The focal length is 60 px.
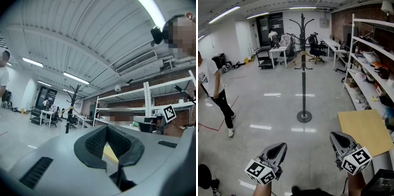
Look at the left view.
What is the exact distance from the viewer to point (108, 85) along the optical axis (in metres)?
3.28

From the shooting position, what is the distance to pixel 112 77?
2508mm

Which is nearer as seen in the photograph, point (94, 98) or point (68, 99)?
point (94, 98)

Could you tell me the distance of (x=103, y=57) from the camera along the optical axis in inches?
64.24

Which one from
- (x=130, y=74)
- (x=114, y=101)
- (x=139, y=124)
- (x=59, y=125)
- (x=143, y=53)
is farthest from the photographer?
(x=59, y=125)

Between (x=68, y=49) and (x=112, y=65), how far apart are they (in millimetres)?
1594

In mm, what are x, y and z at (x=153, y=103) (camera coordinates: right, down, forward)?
(1394, 159, 1097)

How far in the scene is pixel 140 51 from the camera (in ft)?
3.51

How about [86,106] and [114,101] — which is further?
[86,106]

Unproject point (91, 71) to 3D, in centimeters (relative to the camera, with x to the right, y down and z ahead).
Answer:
(-29.4, -115.5, 243.0)

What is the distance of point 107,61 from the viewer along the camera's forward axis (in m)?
1.72

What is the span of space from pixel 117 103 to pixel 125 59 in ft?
5.65

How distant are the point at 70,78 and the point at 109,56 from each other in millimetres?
2401

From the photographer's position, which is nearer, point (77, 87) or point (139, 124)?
point (139, 124)

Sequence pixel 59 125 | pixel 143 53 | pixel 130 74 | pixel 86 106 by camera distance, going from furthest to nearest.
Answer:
pixel 86 106, pixel 59 125, pixel 130 74, pixel 143 53

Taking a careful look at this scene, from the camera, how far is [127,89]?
2138 millimetres

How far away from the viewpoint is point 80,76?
2.95 metres

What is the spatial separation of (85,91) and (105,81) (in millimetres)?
2625

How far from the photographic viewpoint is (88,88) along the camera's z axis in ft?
14.58

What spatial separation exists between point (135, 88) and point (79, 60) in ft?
7.64

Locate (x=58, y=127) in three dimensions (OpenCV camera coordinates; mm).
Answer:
(-2303, 1722, 2856)

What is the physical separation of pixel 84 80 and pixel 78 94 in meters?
3.90

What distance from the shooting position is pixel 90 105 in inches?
139.31
